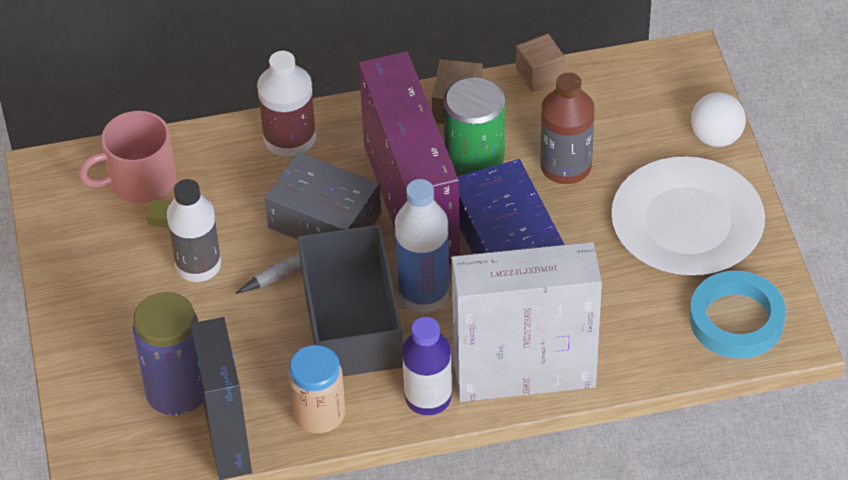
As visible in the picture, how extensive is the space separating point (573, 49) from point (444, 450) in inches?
37.56

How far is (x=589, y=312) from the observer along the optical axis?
2678mm

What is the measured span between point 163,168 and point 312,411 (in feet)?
1.341

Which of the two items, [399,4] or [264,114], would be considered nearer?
[264,114]

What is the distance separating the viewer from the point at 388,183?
9.530 ft

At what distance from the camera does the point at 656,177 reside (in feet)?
9.749

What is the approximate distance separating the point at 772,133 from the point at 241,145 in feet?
4.041

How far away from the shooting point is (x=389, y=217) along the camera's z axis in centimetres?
295.6

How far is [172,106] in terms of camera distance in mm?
3462

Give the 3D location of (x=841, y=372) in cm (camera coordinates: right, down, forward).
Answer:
(48.3, 15.3, 282.0)

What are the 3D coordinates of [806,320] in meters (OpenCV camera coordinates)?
(0.447, 0.094, 2.845)

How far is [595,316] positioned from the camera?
2.685 m

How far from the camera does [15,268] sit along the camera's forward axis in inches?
150.97

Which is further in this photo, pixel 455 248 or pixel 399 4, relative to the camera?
pixel 399 4

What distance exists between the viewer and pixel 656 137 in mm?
3026

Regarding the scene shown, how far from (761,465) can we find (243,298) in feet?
3.352

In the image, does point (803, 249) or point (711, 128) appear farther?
point (803, 249)
